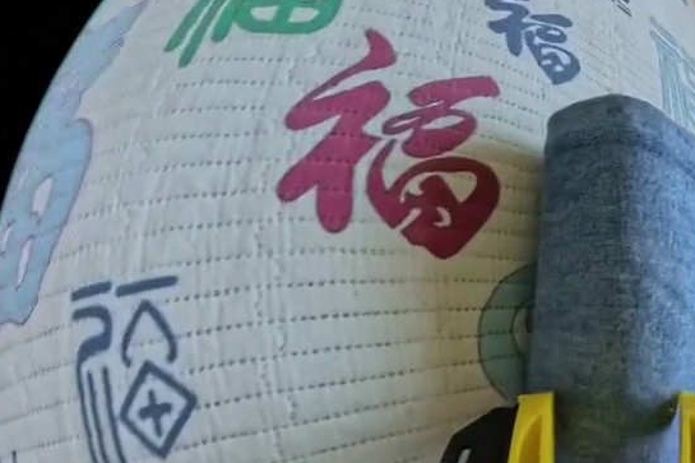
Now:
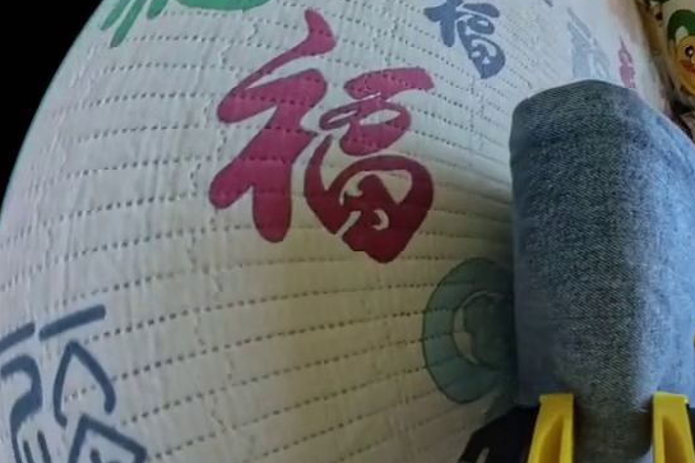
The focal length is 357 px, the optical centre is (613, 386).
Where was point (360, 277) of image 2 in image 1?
[417, 270]
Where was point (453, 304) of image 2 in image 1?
[515, 303]
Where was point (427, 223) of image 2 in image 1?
[492, 222]
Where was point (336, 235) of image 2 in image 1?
[395, 230]
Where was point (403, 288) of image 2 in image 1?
[462, 283]
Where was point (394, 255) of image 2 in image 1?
[455, 251]
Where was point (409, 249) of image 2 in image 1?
[471, 246]
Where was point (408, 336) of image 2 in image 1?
[464, 330]
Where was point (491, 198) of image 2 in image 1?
hidden
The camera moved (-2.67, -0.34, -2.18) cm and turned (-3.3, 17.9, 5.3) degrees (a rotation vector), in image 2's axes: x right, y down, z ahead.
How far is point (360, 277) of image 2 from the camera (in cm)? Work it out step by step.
Match in image 1: (417, 270)
Lens distortion: too large to triangulate
Estimated depth: about 13.3 cm
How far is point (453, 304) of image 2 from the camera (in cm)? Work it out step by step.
Match in image 1: (515, 303)
Lens distortion: too large to triangulate
Estimated depth: about 19.0 cm
